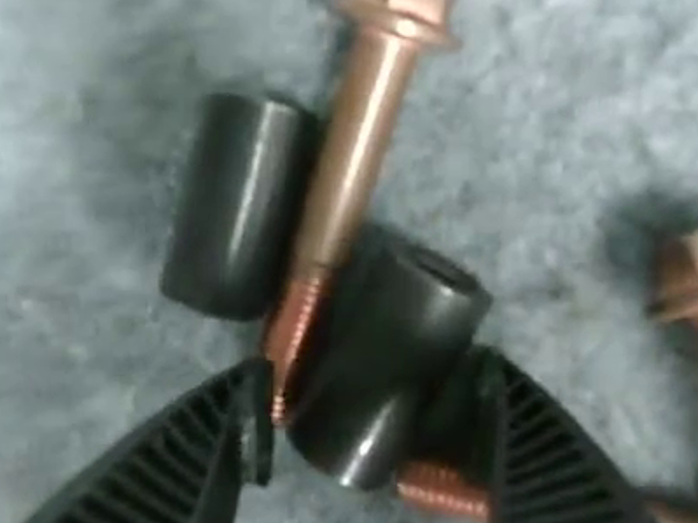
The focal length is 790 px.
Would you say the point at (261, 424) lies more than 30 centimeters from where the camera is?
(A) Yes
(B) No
B
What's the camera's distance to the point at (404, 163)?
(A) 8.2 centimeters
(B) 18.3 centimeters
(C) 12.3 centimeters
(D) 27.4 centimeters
C
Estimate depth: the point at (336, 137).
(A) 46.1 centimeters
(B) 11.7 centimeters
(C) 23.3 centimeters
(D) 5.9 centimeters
B
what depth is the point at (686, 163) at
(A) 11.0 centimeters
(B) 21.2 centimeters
A
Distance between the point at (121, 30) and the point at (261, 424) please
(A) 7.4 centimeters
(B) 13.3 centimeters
A
